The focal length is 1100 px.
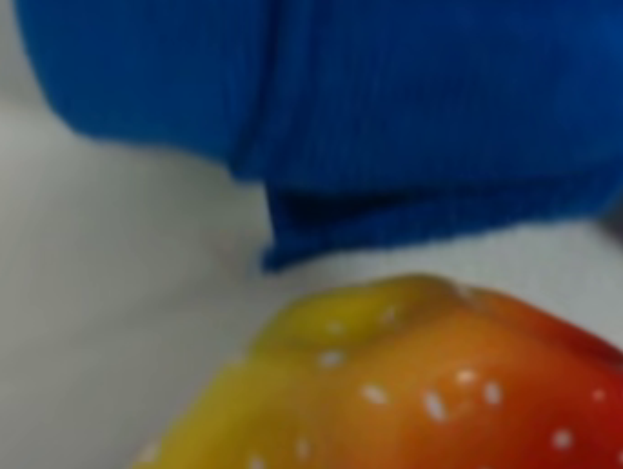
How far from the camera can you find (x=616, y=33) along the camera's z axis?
0.12m

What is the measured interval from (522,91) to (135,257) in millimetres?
66

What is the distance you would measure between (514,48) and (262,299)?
6.1 cm

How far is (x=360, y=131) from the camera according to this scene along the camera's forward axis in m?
0.13

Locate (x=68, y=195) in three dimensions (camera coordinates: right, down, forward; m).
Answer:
(-0.036, -0.006, 0.166)

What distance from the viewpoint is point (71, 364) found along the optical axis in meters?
0.17

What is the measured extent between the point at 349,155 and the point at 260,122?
12 mm

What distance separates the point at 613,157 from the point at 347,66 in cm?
3.5

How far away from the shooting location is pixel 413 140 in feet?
0.44

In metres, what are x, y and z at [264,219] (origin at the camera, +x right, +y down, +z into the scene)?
(-0.007, -0.002, 0.168)

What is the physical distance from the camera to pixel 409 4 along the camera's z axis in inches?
4.87

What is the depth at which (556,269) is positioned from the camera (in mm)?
171

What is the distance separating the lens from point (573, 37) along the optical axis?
0.12m

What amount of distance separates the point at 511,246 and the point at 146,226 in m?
0.06

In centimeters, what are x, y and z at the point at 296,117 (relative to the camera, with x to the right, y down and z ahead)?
(-0.2, -1.4, 13.3)

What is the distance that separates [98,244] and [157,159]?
0.050ft

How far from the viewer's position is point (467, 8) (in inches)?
4.84

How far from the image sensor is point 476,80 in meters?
0.13
